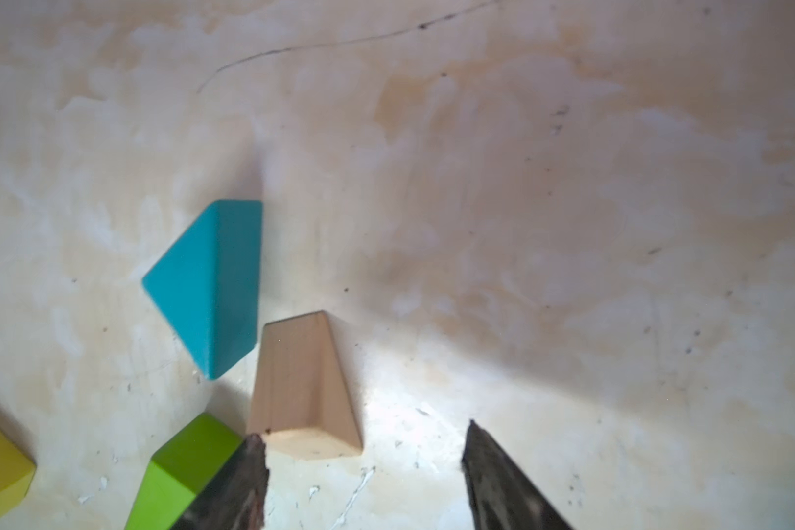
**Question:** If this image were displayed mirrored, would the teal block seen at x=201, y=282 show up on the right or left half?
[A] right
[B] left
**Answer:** [A] right

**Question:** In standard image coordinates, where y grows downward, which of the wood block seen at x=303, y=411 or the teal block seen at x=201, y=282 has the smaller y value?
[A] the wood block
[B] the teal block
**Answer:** [B] the teal block

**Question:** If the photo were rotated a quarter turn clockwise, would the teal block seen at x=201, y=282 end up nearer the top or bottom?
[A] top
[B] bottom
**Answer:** [A] top

